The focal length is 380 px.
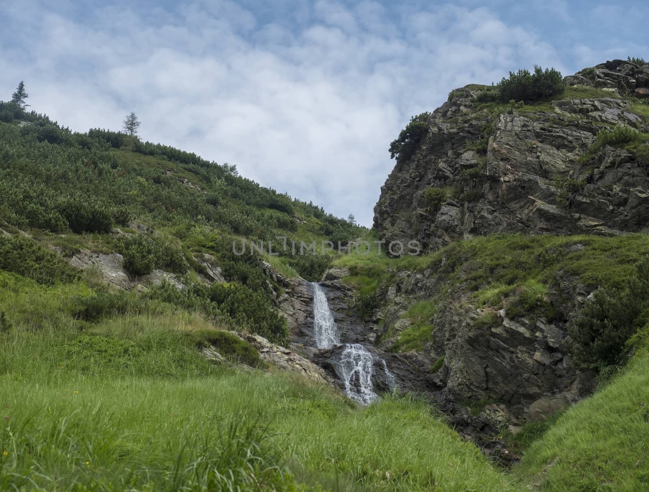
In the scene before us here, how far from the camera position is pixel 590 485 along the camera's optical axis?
587 centimetres

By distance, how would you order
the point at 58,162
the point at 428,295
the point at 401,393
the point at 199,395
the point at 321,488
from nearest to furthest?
1. the point at 321,488
2. the point at 199,395
3. the point at 401,393
4. the point at 428,295
5. the point at 58,162

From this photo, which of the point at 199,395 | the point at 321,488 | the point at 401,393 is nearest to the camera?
the point at 321,488

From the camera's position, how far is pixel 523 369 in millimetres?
10977

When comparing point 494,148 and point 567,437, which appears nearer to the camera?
point 567,437

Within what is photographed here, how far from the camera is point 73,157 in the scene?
30656mm

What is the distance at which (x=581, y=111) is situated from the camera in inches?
942

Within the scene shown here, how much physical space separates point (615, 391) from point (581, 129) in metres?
19.7

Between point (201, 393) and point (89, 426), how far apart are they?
2665 millimetres

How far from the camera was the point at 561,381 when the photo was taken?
10.3 m

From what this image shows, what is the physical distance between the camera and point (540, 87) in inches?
1057

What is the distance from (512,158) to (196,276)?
17.9 m

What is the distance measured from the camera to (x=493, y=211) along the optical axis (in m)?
20.8

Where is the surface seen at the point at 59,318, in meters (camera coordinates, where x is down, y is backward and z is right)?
(1.61, -8.50, -5.92)

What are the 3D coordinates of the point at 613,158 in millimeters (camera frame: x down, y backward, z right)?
(-3935, -17203, 13042)

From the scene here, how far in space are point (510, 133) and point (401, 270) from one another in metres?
10.5

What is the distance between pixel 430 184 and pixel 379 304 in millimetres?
11078

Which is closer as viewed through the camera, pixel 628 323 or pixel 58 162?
pixel 628 323

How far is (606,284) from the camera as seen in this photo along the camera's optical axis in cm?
1054

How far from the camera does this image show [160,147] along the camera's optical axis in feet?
172

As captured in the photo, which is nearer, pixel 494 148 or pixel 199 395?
pixel 199 395

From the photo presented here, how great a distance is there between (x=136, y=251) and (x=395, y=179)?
87.2ft

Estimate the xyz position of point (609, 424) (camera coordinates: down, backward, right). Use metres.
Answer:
(3.18, -6.77, 5.06)
